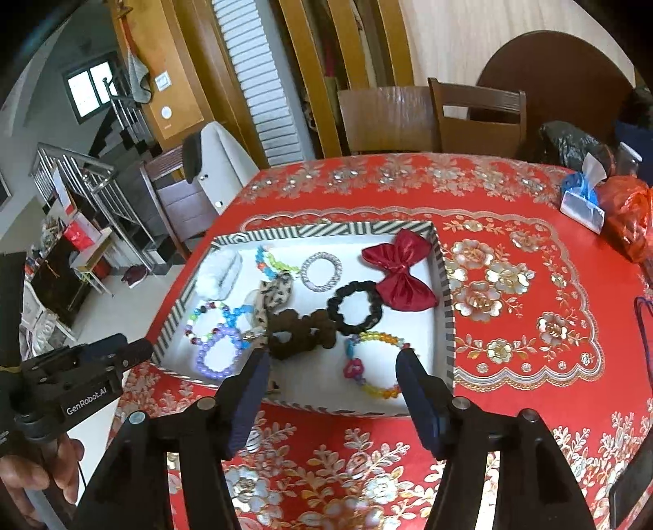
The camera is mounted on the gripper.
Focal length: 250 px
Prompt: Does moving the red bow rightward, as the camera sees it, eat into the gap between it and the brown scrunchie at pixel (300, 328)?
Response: no

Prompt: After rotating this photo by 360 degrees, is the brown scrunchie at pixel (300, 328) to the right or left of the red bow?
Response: left

